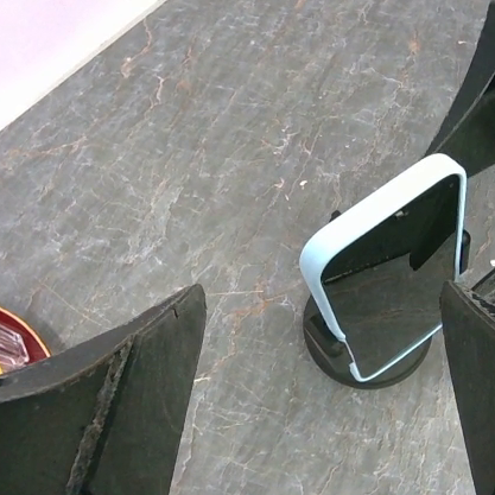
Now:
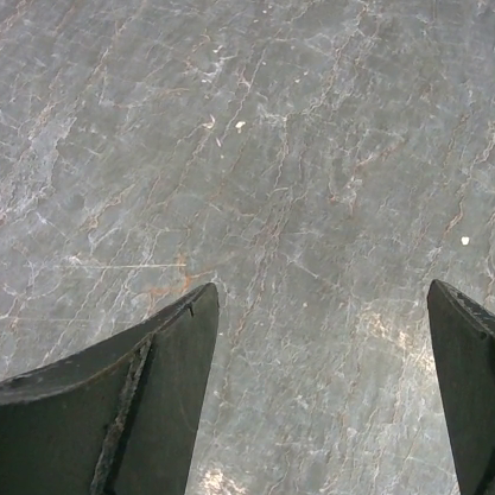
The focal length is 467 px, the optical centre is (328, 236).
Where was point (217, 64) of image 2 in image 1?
[285, 140]
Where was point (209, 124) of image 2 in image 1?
[279, 184]
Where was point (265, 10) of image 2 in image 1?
[320, 96]
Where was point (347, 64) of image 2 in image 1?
[387, 130]
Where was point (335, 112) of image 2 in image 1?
[378, 167]
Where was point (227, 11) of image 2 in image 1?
[292, 100]
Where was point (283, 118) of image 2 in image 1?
[336, 175]
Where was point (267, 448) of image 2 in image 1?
[329, 435]
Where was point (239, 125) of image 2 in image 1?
[302, 183]
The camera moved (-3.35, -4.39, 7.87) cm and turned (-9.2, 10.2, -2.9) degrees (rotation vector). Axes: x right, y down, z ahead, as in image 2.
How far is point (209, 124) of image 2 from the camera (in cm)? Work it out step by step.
Match in image 1: (279, 184)
Lens distortion: small
Corrected for the turn = (279, 184) rotated by (9.2, -10.2, 2.9) degrees = (194, 98)
Parallax in y = 98 - 124 = -26 px
Pixels from centre = 98 - 236 = -138 px
Depth = (focal length × move down - pixels from centre × move ahead) / parallax = (467 × (-4.39) - (-138) × 7.87) / (-26) = (-2050.13 - (-1086.06)) / (-26) = -964.07 / (-26) = 37.1 cm
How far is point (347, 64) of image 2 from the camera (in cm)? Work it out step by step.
Match in image 1: (387, 130)
Lens distortion: small
Corrected for the turn = (387, 130) rotated by (9.2, -10.2, 2.9) degrees = (312, 50)
Parallax in x = 312 - 347 = -35 px
Pixels from centre = 312 - 328 = -16 px
Depth = (focal length × move right - pixels from centre × move ahead) / parallax = (467 × (-3.35) - (-16) × 7.87) / (-35) = (-1564.45 - (-125.92)) / (-35) = -1438.53 / (-35) = 41.1 cm
